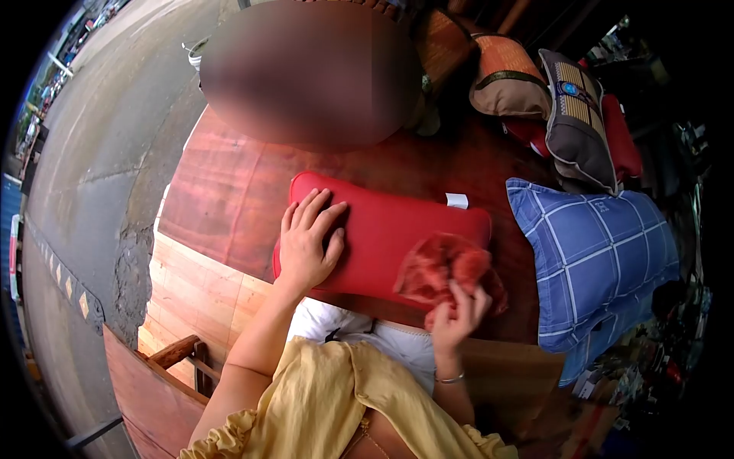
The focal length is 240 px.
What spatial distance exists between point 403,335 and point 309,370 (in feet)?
0.846

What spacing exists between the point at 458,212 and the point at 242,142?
0.483m

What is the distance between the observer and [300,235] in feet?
1.029

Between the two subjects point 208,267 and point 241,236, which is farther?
point 208,267

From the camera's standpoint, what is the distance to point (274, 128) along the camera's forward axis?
47.2cm

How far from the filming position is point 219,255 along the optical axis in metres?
0.442

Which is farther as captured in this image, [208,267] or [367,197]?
[208,267]

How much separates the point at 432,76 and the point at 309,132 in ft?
0.926

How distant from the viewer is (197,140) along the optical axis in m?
0.456

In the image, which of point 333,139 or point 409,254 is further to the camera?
point 333,139

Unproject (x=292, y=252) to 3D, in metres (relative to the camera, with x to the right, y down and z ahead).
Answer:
(-0.095, 0.030, 0.320)

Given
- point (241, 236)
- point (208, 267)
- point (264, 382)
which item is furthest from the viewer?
point (208, 267)

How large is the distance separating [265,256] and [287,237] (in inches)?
5.84

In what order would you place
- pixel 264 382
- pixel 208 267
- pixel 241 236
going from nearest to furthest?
pixel 264 382 → pixel 241 236 → pixel 208 267

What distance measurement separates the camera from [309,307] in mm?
488

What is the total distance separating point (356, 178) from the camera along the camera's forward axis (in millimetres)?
463

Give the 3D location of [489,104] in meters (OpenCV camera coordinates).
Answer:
(0.275, -0.269, 0.390)

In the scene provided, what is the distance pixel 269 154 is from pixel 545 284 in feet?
2.148

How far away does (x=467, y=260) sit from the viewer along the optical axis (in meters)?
0.305

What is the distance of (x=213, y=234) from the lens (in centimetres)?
44.3

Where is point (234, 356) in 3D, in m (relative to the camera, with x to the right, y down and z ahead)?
(-0.210, 0.206, 0.310)

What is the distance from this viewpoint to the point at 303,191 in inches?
14.50

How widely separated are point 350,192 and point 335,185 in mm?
27
